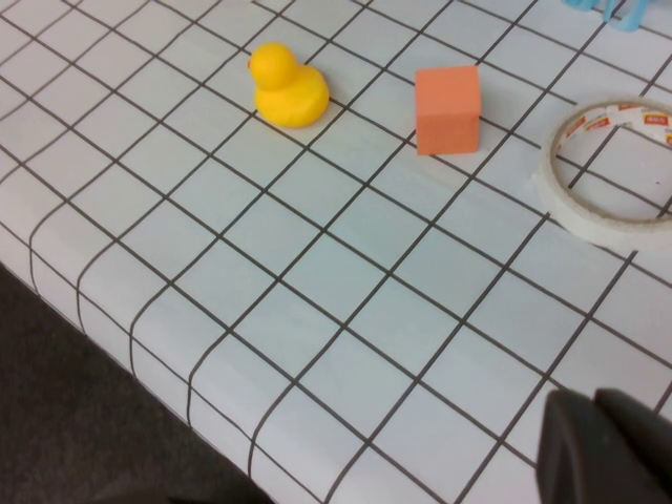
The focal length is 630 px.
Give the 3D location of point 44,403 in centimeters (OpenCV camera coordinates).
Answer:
(-53.9, 27.6, 121.7)

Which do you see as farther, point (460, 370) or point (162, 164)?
point (162, 164)

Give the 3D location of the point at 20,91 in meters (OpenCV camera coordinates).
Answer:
(-0.219, -0.119, 0.456)

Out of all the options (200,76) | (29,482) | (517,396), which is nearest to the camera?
(517,396)

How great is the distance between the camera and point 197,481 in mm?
1112

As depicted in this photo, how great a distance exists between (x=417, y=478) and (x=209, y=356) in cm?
12.5

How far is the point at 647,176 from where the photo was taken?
36.2 cm

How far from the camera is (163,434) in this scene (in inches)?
45.59

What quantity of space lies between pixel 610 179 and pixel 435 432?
0.586ft

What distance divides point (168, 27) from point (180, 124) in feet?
0.307

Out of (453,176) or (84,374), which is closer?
(453,176)

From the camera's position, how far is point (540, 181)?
35.9cm

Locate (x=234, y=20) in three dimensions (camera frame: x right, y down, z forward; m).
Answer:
(-0.068, -0.174, 0.465)

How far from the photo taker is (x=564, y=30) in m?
0.422

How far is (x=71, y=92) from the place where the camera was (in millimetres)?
449

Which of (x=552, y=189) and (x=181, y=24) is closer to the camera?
(x=552, y=189)

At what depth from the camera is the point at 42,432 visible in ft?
3.909

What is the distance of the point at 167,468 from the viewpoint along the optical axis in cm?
112.9

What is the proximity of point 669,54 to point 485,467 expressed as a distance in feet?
0.942

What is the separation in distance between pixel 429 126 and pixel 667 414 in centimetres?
19.1

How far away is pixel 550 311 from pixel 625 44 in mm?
198

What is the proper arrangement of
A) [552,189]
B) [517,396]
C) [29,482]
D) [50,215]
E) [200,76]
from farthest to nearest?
[29,482], [200,76], [50,215], [552,189], [517,396]

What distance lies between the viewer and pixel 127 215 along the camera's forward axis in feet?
1.291
